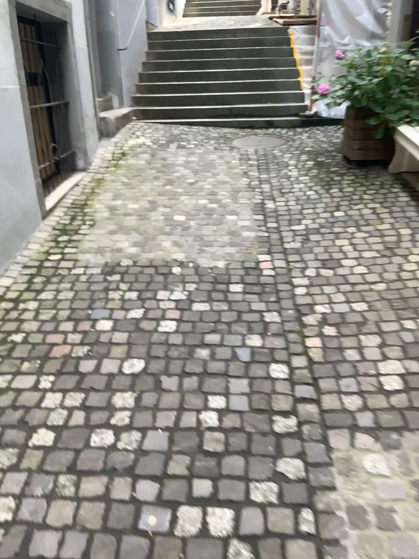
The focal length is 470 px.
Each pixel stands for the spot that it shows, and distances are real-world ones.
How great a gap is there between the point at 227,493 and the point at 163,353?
0.81 m

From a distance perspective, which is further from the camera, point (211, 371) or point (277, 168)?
point (277, 168)

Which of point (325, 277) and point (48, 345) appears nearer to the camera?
point (48, 345)

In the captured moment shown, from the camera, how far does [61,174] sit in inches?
176

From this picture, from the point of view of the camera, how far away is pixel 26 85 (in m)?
3.88

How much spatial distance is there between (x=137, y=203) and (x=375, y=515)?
3.14 m

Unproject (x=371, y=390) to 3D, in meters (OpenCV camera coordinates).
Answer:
(0.70, 0.50, 2.00)

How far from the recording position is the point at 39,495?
5.19ft

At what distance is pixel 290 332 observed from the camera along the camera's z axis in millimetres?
2412

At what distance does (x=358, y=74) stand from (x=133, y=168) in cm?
241

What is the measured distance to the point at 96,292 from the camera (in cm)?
275

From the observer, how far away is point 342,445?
177 cm

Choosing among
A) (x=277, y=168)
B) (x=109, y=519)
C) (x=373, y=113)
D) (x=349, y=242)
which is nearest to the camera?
(x=109, y=519)

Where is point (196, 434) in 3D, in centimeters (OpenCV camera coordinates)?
(-5, 63, 183)

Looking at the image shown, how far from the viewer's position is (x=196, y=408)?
6.40 ft

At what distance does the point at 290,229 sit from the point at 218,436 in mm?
2058

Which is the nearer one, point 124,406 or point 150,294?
point 124,406

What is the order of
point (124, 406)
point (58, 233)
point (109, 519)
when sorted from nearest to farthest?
1. point (109, 519)
2. point (124, 406)
3. point (58, 233)

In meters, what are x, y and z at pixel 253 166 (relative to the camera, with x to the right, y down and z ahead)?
(0.46, -1.12, 4.86)

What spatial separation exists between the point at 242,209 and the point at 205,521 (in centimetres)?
278

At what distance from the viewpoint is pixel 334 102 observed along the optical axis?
14.3 ft

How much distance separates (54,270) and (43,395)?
45.5 inches

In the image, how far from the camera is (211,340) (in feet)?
7.71
